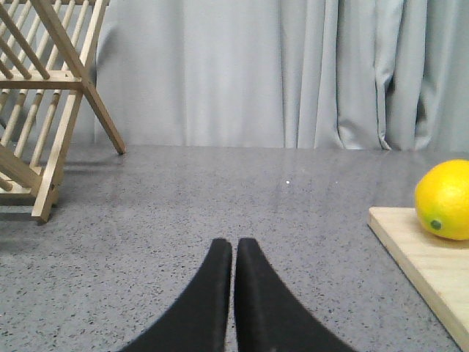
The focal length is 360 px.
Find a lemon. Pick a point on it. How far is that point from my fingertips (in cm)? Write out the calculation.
Where the fingertips would meet: pixel (233, 264), depth ≈ 11.6 cm
Lemon: pixel (442, 191), depth ≈ 31.6 cm
Ahead = object depth − fingertip depth = 31.6 − 11.6 = 20.0 cm
Right of the fingertips ≈ 18.0 cm
Down from the fingertips ≈ -0.7 cm
Straight-line distance = √(ahead² + right² + down²) = √(20.0² + 18.0² + (-0.7)²) = 26.9 cm
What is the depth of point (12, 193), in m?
0.373
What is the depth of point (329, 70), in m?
0.662
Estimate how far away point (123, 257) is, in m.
0.327
